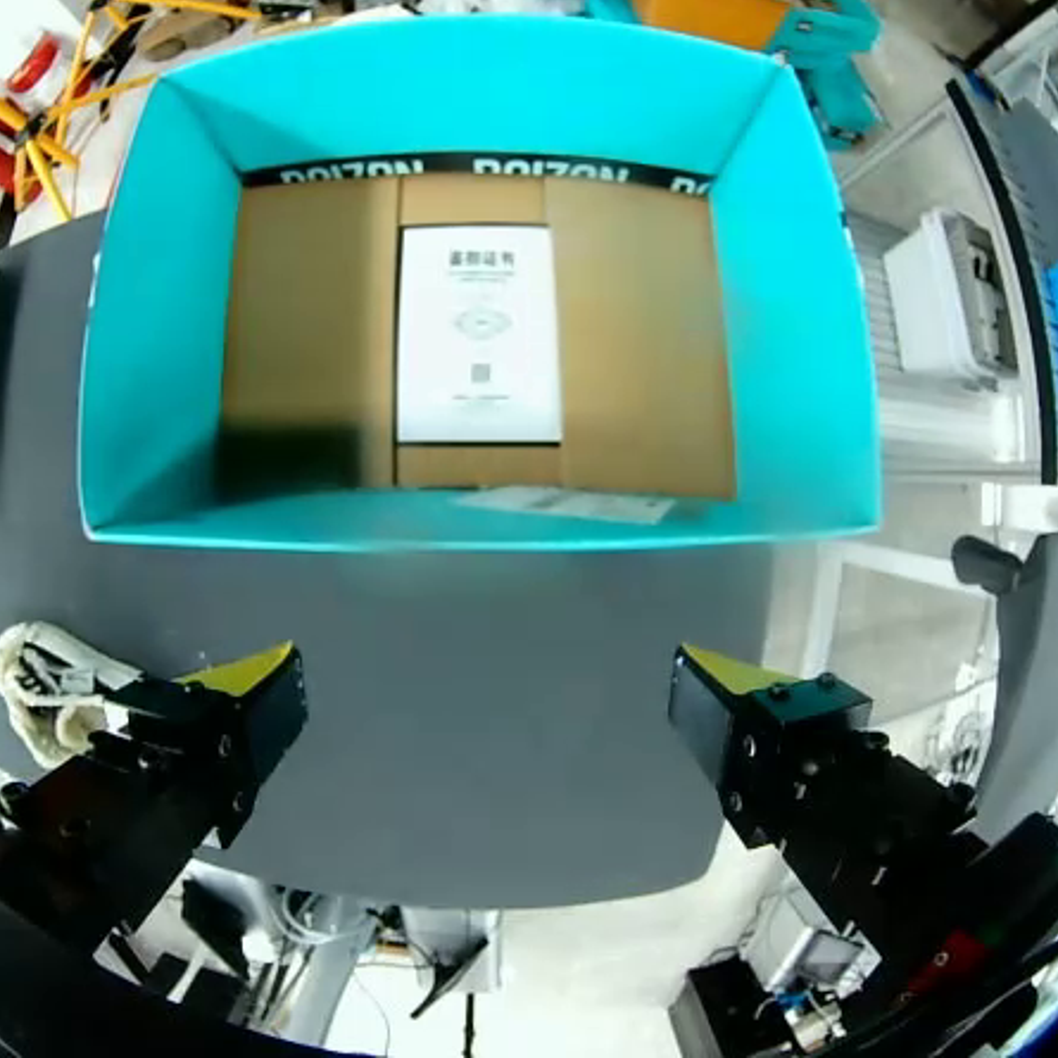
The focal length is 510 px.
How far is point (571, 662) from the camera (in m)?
0.351
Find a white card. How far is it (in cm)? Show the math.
Position in the image: (476, 362)
Opposite edges: (398, 334), (557, 334)
Apparent size = 557 - 398 = 159 px
Actual size ≈ 11.3 cm
Depth = focal length × actual size / apparent size = 510 × 11.3 / 159 = 36.2 cm
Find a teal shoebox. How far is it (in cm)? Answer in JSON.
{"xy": [471, 93], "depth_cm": 25.2}
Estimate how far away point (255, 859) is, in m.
0.351
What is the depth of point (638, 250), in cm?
34.2
